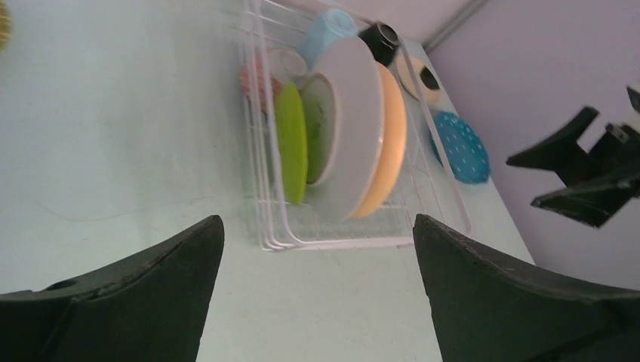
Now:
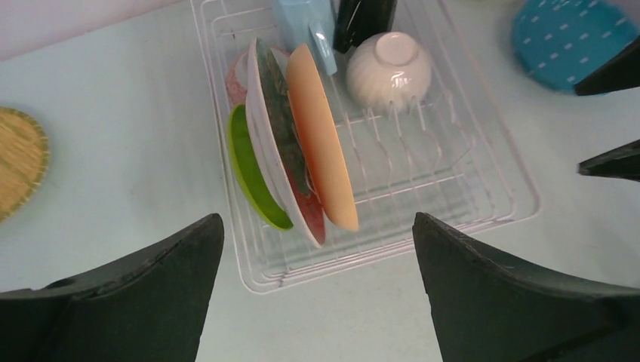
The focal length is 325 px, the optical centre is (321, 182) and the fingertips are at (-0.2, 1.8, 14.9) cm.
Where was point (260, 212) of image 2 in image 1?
[291, 184]
